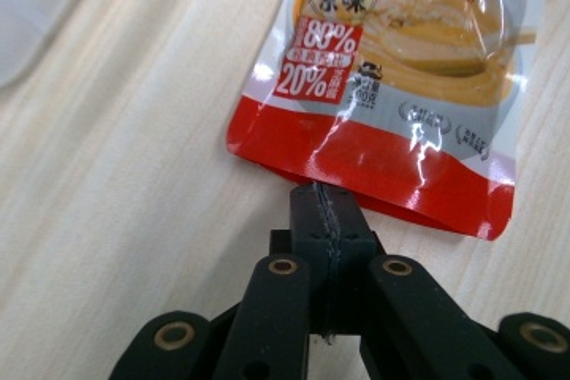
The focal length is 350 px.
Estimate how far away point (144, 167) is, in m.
0.117
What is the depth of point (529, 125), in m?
0.125
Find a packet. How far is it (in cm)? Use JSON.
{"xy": [377, 111], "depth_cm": 10.4}
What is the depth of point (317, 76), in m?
0.108
